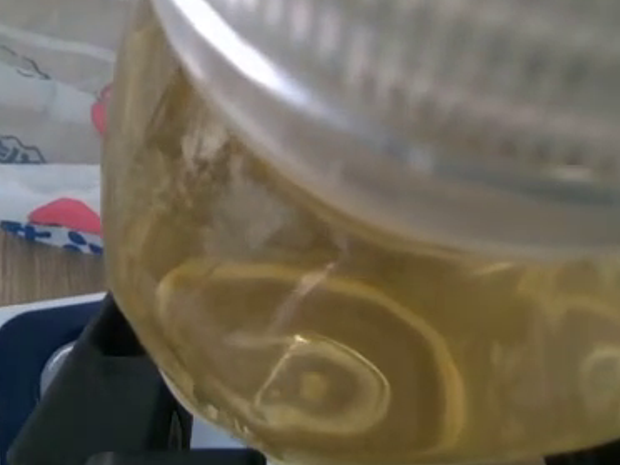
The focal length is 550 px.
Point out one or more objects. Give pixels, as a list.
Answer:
- bottle (435, 252)

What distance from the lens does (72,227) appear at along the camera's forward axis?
0.232m

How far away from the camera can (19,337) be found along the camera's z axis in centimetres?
15.3

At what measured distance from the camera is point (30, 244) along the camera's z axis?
22.5 cm

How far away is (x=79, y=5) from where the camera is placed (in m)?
0.282
